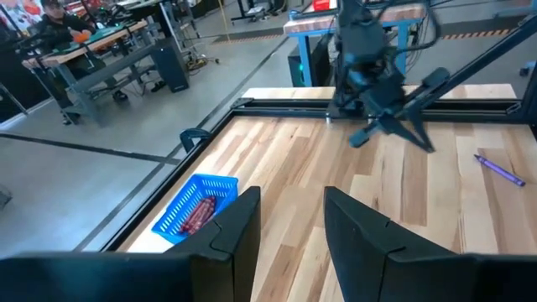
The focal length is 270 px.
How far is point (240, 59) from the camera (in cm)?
413.4
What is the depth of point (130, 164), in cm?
245.5
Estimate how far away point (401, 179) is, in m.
0.519
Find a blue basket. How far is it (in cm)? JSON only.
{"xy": [204, 185], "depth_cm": 58.5}
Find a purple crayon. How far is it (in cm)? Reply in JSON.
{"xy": [483, 160], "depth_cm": 50.5}
